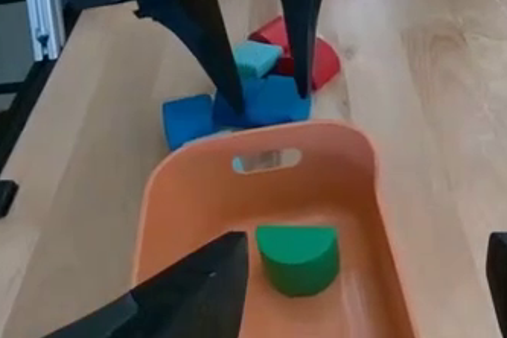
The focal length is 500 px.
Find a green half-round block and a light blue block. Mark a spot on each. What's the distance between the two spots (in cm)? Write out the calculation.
Green half-round block: at (299, 247), depth ≈ 22.2 cm
Light blue block: at (255, 55), depth ≈ 34.4 cm
Difference in the image plane ≈ 11.8 cm
Depth difference = 34.4 - 22.2 = 12.2 cm
Distance = √(difference in the image plane² + depth difference²) = √(11.8² + 12.2²) = 17.0 cm
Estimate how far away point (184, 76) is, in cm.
36.7
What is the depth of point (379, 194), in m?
0.22
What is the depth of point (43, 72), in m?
0.39
